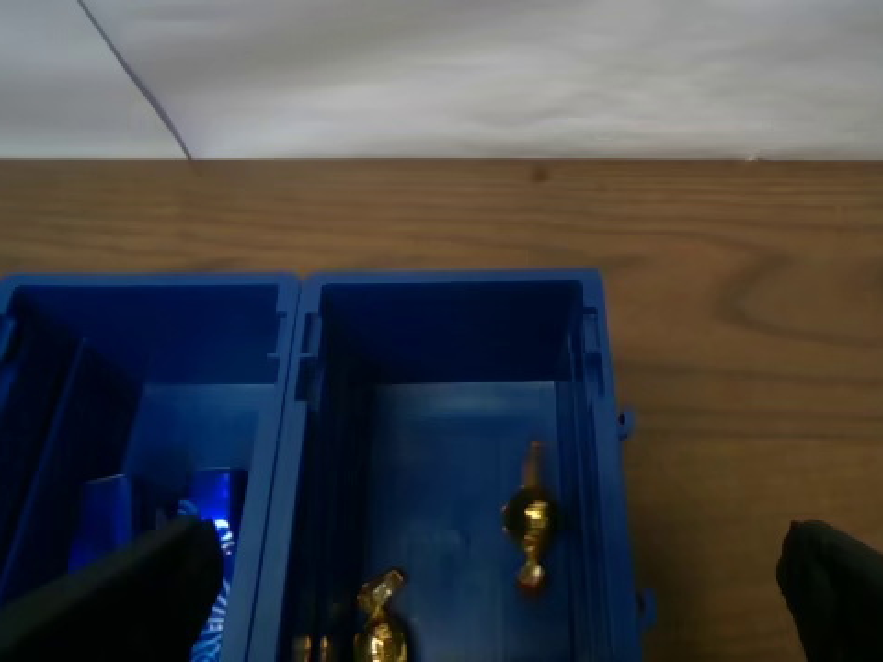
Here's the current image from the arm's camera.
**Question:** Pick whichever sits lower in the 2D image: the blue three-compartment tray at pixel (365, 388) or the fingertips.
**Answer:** The fingertips.

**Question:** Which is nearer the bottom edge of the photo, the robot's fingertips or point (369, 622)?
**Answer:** Point (369, 622).

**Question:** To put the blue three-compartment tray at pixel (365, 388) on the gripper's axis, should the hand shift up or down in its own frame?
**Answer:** Down.

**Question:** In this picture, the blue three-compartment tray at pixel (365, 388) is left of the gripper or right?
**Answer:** Left.

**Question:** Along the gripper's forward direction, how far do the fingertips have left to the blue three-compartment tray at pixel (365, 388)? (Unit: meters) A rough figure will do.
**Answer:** Roughly 0.13 m.

